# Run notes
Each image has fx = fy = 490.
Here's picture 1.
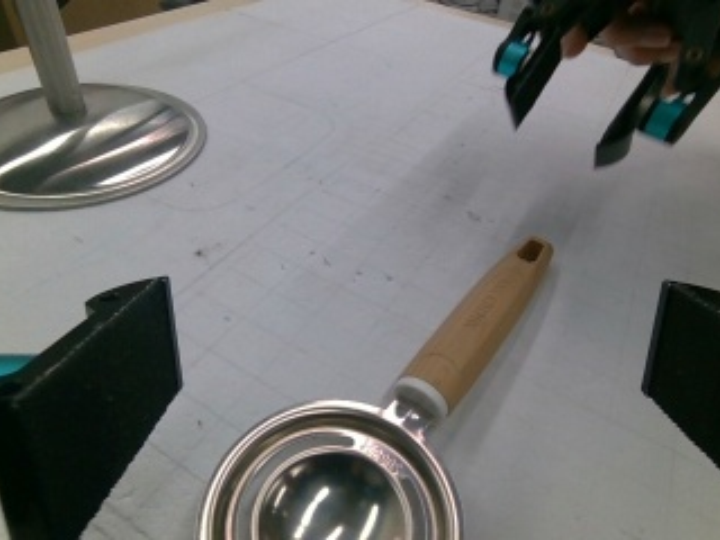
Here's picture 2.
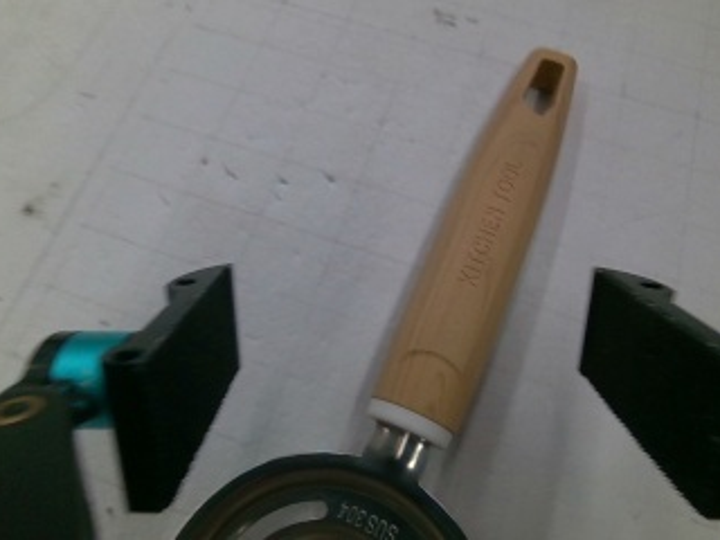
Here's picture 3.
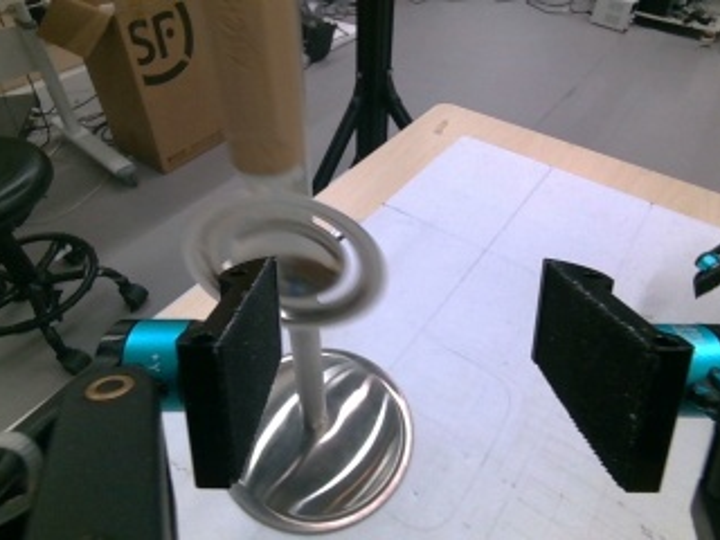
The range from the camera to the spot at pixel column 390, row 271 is 493 mm.
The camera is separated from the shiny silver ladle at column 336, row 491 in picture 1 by 150 mm.
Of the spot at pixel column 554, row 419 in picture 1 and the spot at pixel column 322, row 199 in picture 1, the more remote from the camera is the spot at pixel column 322, row 199 in picture 1.
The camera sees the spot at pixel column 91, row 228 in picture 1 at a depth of 233 mm.
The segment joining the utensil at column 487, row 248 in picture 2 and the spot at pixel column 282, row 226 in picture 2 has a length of 59 mm.
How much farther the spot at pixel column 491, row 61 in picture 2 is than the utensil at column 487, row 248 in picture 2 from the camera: 42 mm.
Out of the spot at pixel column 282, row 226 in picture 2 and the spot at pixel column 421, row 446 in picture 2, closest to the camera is the spot at pixel column 421, row 446 in picture 2.
